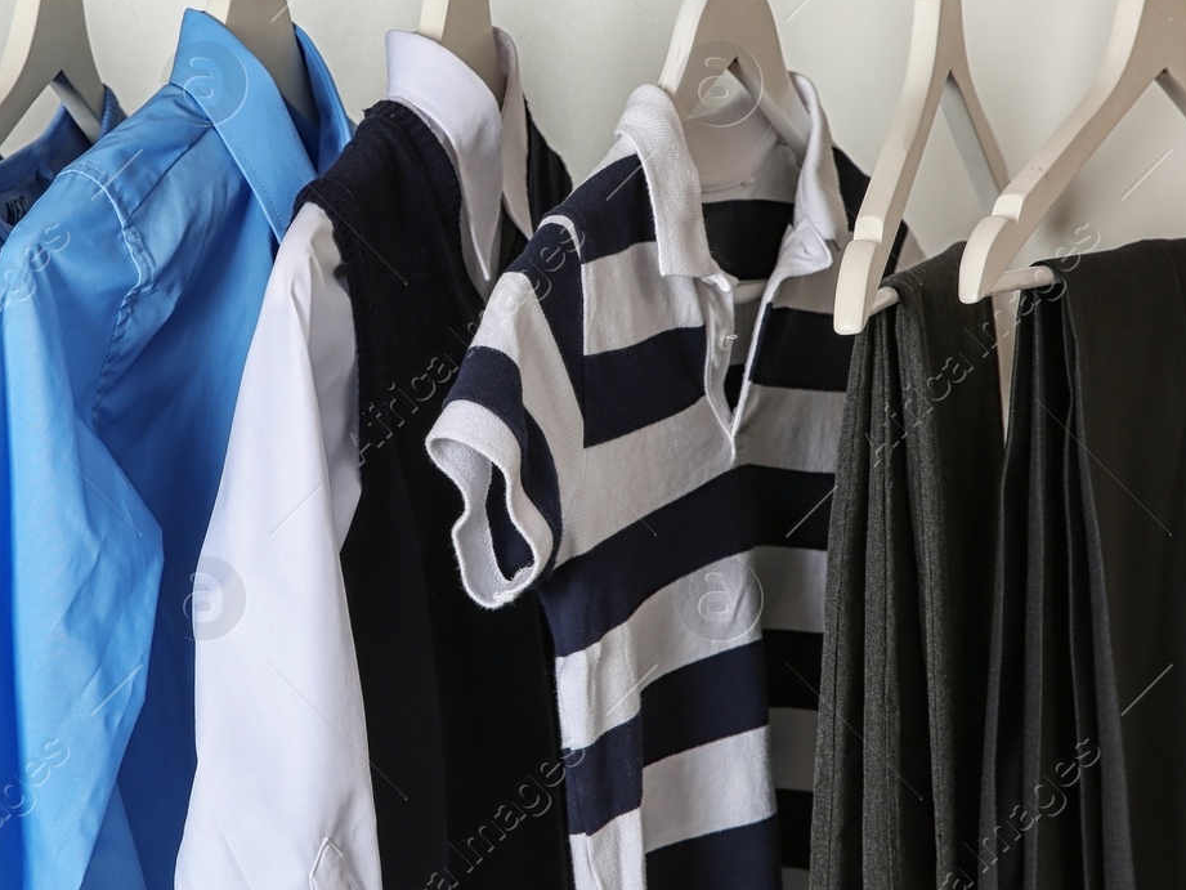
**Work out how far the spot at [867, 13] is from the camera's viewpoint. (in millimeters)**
Roughly 1214 mm.

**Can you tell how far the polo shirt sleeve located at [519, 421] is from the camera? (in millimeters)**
Roughly 899 mm.

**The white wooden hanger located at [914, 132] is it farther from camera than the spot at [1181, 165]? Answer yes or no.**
No.

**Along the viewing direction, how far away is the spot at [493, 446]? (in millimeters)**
Roughly 879 mm.

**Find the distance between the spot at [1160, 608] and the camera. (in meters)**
Roughly 1.000 m.

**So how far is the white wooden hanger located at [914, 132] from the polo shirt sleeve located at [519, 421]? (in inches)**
Roughly 10.2 in.

